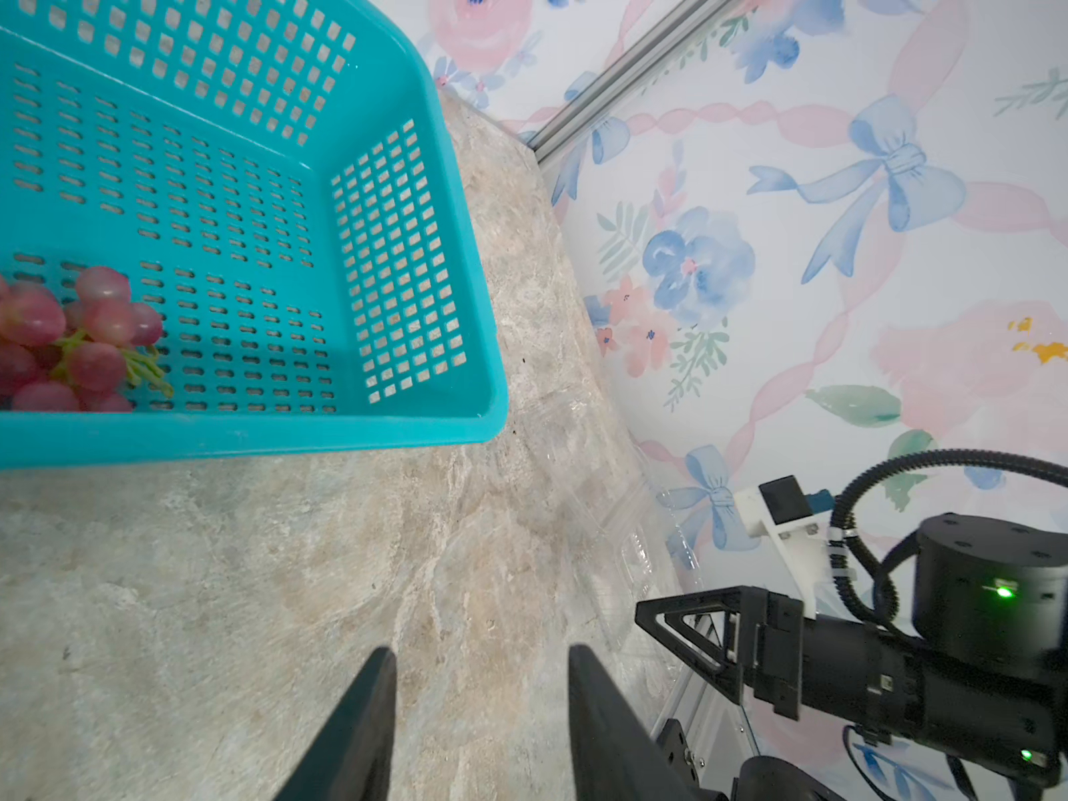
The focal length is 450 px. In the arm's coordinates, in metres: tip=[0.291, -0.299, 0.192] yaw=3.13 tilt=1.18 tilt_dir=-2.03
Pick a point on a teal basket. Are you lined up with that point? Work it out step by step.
Teal basket: at (200, 444)
Spot straight below the gripper: (202, 673)
Offset right in the picture ≈ -0.049 m
Offset up in the picture ≈ 0.055 m
Picture right, in the arm's axes = (cos(yaw), sin(yaw)) = (cos(3.13), sin(3.13)) = (-1.000, 0.012)
Picture up, in the arm's axes = (-sin(yaw), cos(yaw)) = (-0.012, -1.000)
Move = offset right × picture right + offset up × picture up = -0.049 × (-1.000, 0.012) + 0.055 × (-0.012, -1.000) = (0.048, -0.056) m
Goal = tip + move = (0.291, -0.299) + (0.048, -0.056) = (0.339, -0.355) m
Distance to move = √(0.048² + (-0.056)²) = 0.074 m
Lined up (within 0.02 m)? 0.074 ≥ 0.02, so no
